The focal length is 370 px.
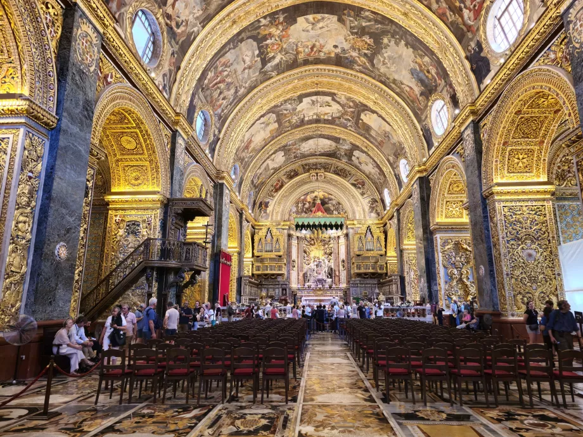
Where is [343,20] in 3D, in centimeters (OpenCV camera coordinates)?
(218, -837, 1552)

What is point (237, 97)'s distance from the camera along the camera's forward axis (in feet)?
59.6

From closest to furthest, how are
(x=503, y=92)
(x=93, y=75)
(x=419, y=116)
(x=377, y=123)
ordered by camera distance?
(x=93, y=75), (x=503, y=92), (x=419, y=116), (x=377, y=123)

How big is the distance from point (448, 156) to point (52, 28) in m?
13.7

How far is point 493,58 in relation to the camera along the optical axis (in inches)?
447

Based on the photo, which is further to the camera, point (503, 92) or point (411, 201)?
point (411, 201)

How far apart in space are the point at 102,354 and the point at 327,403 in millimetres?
3171

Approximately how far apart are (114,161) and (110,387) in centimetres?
847

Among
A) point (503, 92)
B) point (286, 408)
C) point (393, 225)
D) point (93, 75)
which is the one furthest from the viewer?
point (393, 225)

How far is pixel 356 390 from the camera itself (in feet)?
19.0

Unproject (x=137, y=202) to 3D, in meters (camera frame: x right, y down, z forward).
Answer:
(-5.20, -0.55, 12.45)

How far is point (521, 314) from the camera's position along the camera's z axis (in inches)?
408

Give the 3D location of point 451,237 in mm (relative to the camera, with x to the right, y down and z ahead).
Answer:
(7245, 875, 16641)

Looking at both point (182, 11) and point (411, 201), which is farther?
point (411, 201)

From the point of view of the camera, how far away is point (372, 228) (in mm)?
29656

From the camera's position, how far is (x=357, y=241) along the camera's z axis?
28.9 meters

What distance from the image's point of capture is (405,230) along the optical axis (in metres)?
22.8

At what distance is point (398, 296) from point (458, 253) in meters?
7.40

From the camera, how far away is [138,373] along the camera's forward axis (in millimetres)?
5223

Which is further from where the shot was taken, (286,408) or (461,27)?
(461,27)

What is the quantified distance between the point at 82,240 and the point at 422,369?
717 centimetres

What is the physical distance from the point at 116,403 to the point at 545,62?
37.4 feet

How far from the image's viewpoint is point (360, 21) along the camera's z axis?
15.2m
